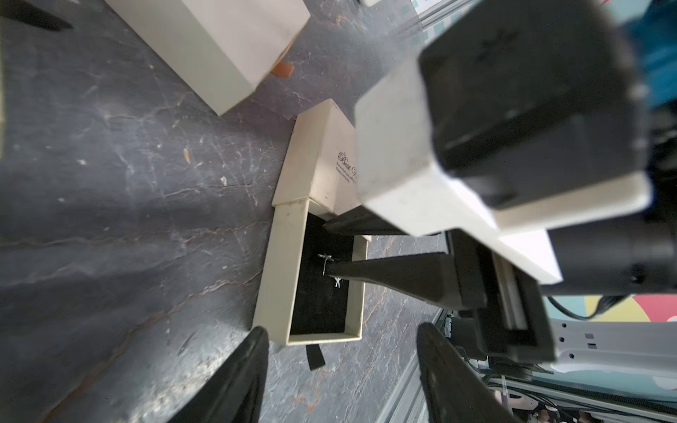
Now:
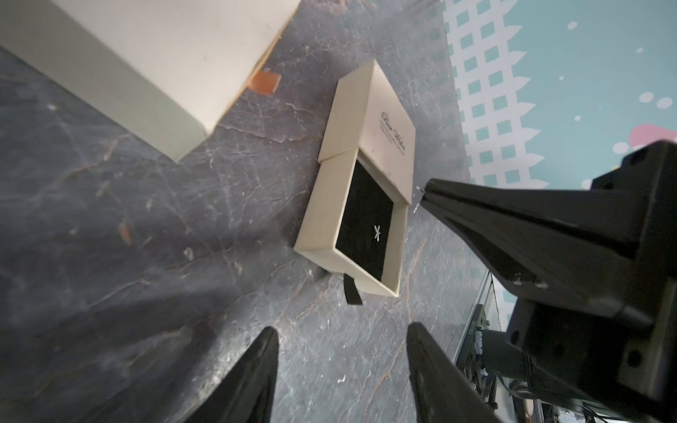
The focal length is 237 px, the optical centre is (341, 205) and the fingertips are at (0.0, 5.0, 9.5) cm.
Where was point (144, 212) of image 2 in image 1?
[198, 145]
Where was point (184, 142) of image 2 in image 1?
[229, 100]
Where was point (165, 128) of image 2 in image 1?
[221, 88]
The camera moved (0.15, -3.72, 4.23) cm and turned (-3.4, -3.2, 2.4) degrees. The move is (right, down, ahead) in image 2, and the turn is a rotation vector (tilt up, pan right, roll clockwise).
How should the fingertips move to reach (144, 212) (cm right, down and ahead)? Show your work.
Same point in image 1: (198, 145)
Lens distortion: small
Corrected for the turn = (198, 145) rotated by (3.4, 3.2, -2.4) degrees = (211, 138)
Disparity in y = 138 − 212 = -74 px
Pixels from centre = 138 − 205 = -67 px
Depth = (focal length × move down − pixels from centre × move ahead) ÷ disparity = (237 × (-3.72) − (-67) × 4.23) ÷ (-74) = (-881.64 − (-283.41)) ÷ (-74) = -598.23 ÷ (-74) = 8.1 cm
Right of the camera = (x − centre x) × depth ÷ focal length = (144 − 341) × 8.1 ÷ 237 = -6.7 cm
Down from the camera = (y − centre y) × depth ÷ focal length = (212 − 205) × 8.1 ÷ 237 = 0.2 cm
From the fingertips = (right, down, depth) − fingertips = (-6.7, 0.2, 8.1) − (0.0, 5.0, 9.5) = (-6.7, -4.8, -1.4) cm
Would the fingertips close on that exact spot? no
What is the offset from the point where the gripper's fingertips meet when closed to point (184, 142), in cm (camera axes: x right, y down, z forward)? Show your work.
Same point in image 1: (229, 100)
Lens distortion: small
Corrected for the turn = (229, 100) rotated by (3.4, 3.2, -2.4) degrees = (237, 90)
Disparity in x = 237 − 184 = 53 px
Pixels from centre = 237 − 341 = -104 px
Depth = (focal length × move right − pixels from centre × move ahead) ÷ disparity = (237 × 0.15 − (-104) × 4.23) ÷ 53 = (35.55 − (-439.92)) ÷ 53 = 475.47 ÷ 53 = 9.0 cm
Right of the camera ≈ -6.0 cm
Down from the camera ≈ -2.2 cm
From the fingertips = (right, down, depth) − fingertips = (-6.0, -2.2, 9.0) − (0.0, 5.0, 9.5) = (-6.0, -7.2, -0.5) cm
Would the fingertips close on that exact spot? no
